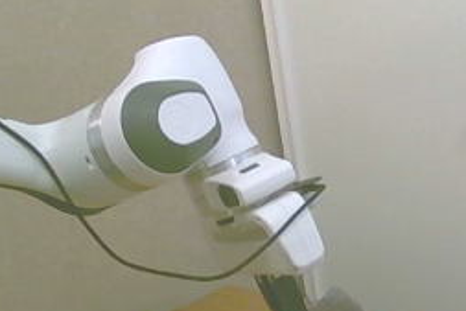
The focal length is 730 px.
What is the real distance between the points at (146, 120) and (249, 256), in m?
0.200
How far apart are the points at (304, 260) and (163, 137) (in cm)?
17.3
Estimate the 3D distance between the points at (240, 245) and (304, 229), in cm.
11.0
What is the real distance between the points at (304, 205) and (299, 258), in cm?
5.2
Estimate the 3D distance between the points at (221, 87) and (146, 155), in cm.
12.8
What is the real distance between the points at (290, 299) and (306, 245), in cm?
10.1
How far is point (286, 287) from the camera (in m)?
0.764
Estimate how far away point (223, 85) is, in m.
0.725
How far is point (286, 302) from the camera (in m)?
0.766
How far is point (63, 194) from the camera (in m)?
0.689
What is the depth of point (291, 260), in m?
0.683
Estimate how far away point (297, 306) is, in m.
0.774
